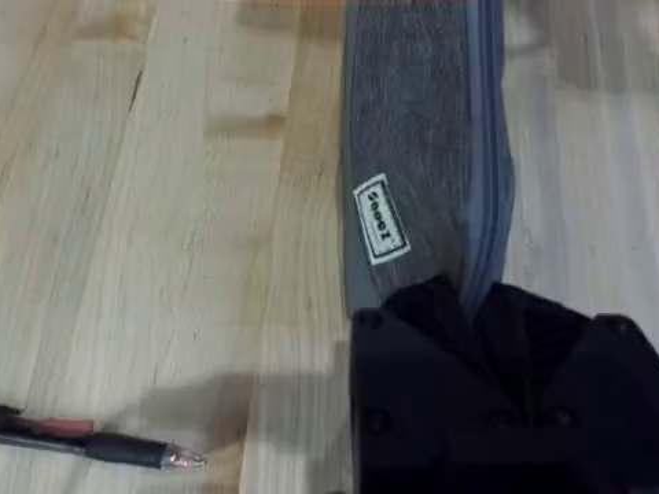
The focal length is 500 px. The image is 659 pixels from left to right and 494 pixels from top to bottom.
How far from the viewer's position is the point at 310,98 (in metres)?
0.30

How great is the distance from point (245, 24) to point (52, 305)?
20.0 cm

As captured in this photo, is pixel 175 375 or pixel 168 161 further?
pixel 168 161

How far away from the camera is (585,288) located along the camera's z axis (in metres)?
0.26

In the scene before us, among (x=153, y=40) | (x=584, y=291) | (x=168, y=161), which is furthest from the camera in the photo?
(x=153, y=40)

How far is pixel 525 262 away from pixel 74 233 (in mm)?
240

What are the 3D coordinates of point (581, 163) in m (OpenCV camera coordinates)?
(0.146, -0.048, 0.286)

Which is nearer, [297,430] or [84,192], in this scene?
[297,430]

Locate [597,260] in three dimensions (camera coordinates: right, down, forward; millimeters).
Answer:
(145, 7, 266)

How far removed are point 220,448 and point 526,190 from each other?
0.21 m

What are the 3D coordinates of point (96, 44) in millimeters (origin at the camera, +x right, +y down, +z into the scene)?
(-142, -124, 310)

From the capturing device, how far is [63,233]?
26.8 cm

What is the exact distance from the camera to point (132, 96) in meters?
0.30

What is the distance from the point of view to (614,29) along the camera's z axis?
0.32 metres

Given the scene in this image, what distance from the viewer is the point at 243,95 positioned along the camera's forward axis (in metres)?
0.30

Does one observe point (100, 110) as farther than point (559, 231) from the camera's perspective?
Yes

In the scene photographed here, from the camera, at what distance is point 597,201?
27.8cm

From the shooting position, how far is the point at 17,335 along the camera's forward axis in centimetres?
25.0

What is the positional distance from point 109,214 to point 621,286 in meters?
0.28

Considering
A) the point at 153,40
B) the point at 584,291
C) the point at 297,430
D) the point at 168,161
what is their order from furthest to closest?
the point at 153,40 → the point at 168,161 → the point at 584,291 → the point at 297,430

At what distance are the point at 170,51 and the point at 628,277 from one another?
0.963ft

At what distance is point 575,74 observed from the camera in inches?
12.08

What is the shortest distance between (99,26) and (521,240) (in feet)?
0.93
